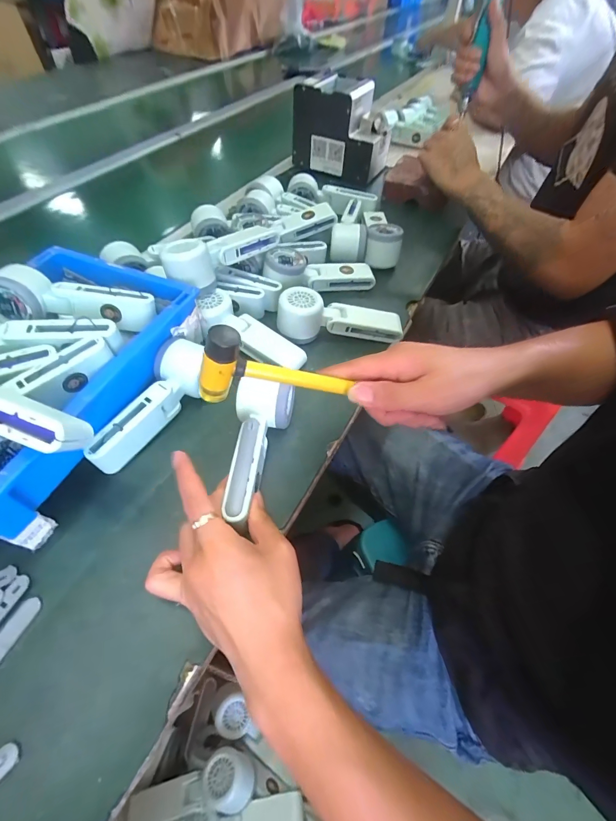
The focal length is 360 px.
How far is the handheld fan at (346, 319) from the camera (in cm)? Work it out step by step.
Edges: (276, 314), (398, 315)
Physical size ≈ 16.2 cm
Size in pixels = √((398 - 276)² + (315 - 314)²) = 122 px
Depth = focal length · physical size / size in pixels = 360 · 16.2 / 122 = 47.8 cm
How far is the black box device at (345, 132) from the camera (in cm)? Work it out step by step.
Edges: (342, 76), (343, 184)
Physical size ≈ 23.8 cm
Size in pixels = √((343 - 342)² + (184 - 76)²) = 108 px
Depth = focal length · physical size / size in pixels = 360 · 23.8 / 108 = 79.3 cm
